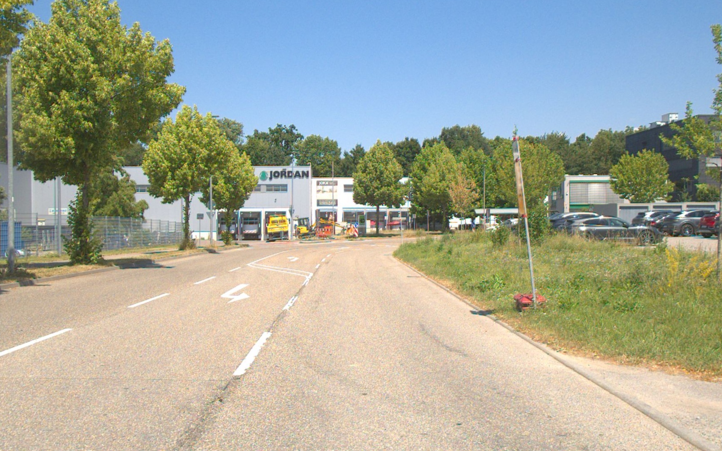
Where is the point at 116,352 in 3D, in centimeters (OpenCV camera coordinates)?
(-300, 148, 883)

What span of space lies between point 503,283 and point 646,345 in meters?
8.52

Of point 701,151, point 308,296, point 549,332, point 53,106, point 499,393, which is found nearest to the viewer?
point 499,393

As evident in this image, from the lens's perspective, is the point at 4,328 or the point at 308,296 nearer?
the point at 4,328

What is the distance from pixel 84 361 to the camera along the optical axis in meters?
8.12

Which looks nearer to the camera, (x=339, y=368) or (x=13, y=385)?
(x=13, y=385)

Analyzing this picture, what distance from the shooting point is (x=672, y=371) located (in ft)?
25.3

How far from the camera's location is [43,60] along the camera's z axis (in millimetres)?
22609

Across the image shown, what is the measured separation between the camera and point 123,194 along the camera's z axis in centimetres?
7027

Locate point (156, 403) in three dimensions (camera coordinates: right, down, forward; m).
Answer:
(-1.78, 1.48, 6.28)

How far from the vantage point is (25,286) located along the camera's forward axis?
17.7 m

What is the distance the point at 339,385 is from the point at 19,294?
37.7 feet

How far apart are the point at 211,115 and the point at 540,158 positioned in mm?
44924

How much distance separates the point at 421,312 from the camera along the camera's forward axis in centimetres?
1348

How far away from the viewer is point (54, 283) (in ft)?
62.6

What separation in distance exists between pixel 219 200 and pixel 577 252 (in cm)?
3358

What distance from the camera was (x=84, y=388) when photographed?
6.84m

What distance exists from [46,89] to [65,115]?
109 centimetres

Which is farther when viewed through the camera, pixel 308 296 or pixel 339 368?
pixel 308 296

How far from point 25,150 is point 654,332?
18.6 meters

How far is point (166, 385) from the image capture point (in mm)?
6975

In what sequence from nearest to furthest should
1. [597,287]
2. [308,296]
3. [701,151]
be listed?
[701,151] < [597,287] < [308,296]

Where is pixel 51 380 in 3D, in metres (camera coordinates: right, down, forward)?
(-3.07, 1.47, 7.14)
